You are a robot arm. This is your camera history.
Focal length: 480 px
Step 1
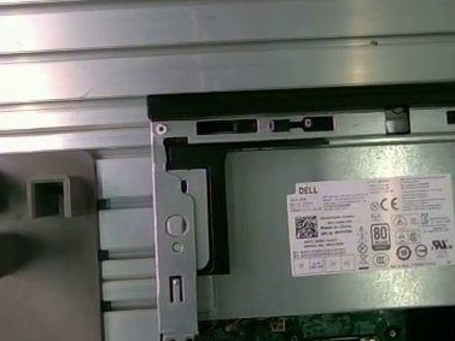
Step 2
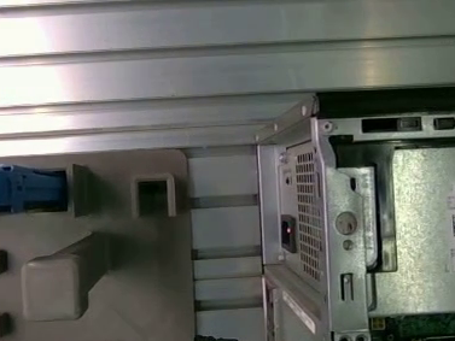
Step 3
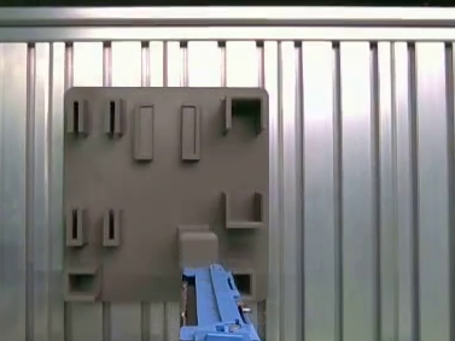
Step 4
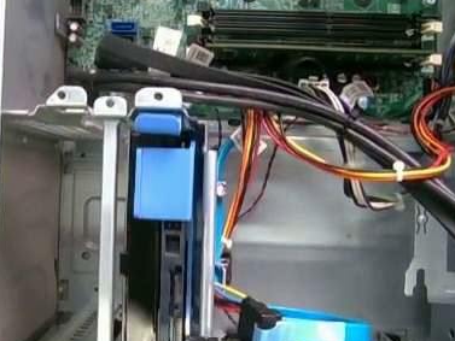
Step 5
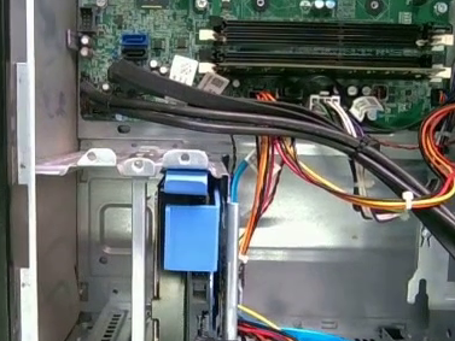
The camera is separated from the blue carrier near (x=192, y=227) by 7 inches.
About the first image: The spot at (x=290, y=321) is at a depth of 14 inches.
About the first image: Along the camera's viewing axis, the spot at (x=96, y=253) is 14 inches out.
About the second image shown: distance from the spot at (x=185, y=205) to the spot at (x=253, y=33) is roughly 6 inches
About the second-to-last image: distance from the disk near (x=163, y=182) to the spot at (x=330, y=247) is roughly 8 inches
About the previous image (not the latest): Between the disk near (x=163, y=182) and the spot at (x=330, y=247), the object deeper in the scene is the spot at (x=330, y=247).
